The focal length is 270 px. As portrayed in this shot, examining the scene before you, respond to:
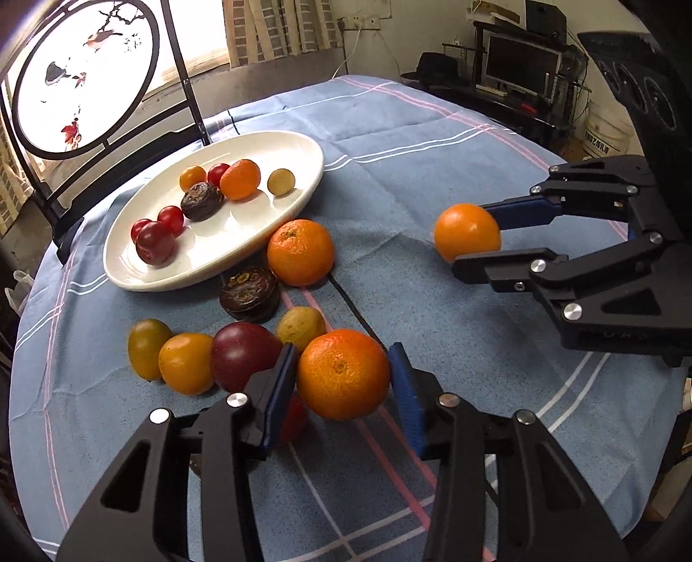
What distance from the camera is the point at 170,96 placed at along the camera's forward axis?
68.3 centimetres

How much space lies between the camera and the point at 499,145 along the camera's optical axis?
0.278 metres

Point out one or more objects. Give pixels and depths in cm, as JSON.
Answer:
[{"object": "dimpled mandarin", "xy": [343, 374], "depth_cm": 10.2}]

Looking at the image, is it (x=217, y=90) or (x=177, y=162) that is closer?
(x=177, y=162)

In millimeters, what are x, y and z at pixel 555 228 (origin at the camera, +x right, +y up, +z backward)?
(202, 53, -188)

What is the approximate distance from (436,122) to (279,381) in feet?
1.377

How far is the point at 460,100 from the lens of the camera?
0.848m

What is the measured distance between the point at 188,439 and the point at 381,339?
0.386 feet

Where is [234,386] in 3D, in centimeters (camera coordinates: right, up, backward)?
(-5.4, -5.1, -11.9)

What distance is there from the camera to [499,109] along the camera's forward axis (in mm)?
706

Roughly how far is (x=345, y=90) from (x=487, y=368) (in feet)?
2.078

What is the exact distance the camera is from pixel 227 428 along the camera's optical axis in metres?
0.062

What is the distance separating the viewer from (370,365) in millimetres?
105

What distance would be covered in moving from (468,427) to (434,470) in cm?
6.4

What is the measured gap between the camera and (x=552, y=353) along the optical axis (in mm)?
126

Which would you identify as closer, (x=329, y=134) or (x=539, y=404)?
(x=539, y=404)

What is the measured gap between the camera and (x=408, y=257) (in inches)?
7.11

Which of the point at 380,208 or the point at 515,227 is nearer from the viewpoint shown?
the point at 515,227
